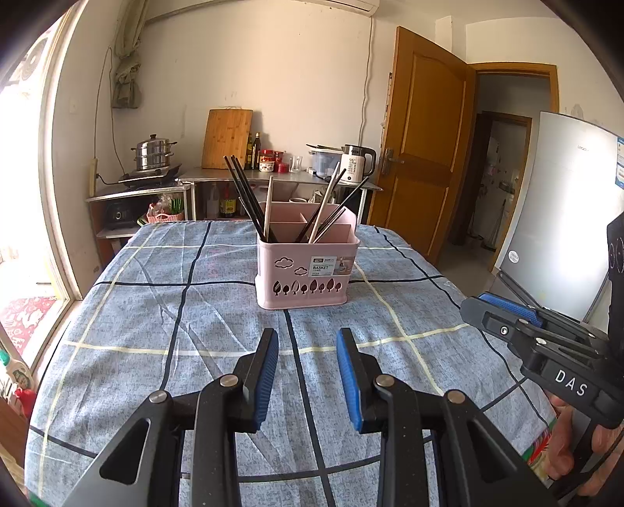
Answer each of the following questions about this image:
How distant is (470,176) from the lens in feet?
7.934

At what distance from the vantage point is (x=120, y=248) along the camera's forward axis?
4.315 ft

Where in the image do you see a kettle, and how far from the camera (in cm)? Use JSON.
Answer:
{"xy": [357, 164], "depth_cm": 127.2}

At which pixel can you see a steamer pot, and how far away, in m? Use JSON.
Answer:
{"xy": [152, 152], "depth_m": 1.066}

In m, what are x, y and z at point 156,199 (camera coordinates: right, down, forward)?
(-0.940, -0.453, 1.210)

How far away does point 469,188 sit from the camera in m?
2.513

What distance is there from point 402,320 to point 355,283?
0.121 meters

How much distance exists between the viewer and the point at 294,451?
183 millimetres

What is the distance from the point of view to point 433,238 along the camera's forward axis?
71.61 inches

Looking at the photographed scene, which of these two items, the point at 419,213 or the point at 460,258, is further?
the point at 460,258

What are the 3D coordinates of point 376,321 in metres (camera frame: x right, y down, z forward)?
(0.106, 0.077, 0.360)

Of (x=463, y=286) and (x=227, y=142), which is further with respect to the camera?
(x=463, y=286)

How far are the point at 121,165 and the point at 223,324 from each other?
180.1 centimetres

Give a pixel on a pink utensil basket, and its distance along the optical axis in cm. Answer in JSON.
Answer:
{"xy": [306, 273], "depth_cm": 35.1}

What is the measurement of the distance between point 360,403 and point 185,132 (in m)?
1.848

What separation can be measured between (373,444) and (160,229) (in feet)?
2.176

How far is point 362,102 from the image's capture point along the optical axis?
145.4 centimetres

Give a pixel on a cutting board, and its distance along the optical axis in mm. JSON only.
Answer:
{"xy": [226, 139], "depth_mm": 1372}

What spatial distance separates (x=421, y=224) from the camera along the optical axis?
5.642ft

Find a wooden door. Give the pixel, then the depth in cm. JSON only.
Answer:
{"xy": [424, 148], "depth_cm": 137.4}

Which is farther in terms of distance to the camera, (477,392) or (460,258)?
(460,258)

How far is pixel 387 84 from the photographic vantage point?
1.384m

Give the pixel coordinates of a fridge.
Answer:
(562, 203)
